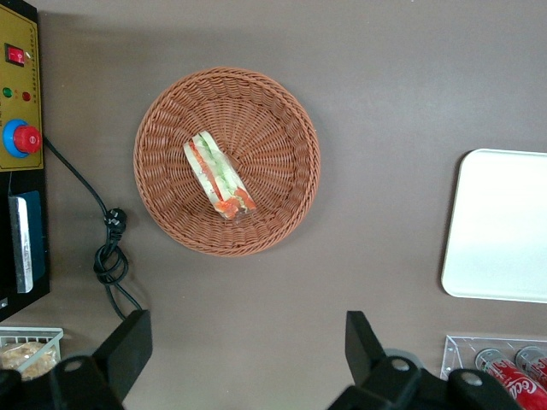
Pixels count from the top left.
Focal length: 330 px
Q1. How far above or below the gripper's pointing line does the round reddish-brown basket at (x=259, y=124) sit in the in-hand camera (inches)? Round it. Reply in plain English.
A1. You need 5 in up.

Q2. What's the forward offset of the round reddish-brown basket at (x=259, y=124) from the fingertips along the tool axis (inches)? Round it. Reply in plain English.
A2. 16 in forward.

